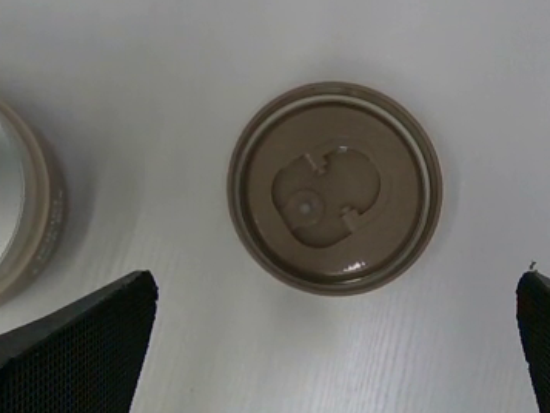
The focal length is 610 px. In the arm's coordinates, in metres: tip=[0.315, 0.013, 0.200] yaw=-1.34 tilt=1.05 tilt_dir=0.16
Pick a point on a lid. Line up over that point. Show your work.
Lid: at (335, 187)
Spot straight below the gripper: (290, 296)
Error right in the picture ≈ 0.022 m
Error up in the picture ≈ 0.059 m
Picture right, in the arm's axes = (cos(yaw), sin(yaw)) = (cos(-1.34), sin(-1.34)) = (0.229, -0.973)
Picture up, in the arm's axes = (-sin(yaw), cos(yaw)) = (0.973, 0.229)
Move = error right × picture right + error up × picture up = 0.022 × (0.229, -0.973) + 0.059 × (0.973, 0.229) = (0.062, -0.008) m
Target = tip + move = (0.315, 0.013) + (0.062, -0.008) = (0.377, 0.005) m
Length of the move = √(0.062² + (-0.008)²) = 0.063 m
Lined up already (within 0.02 m)? 0.063 ≥ 0.02, so no
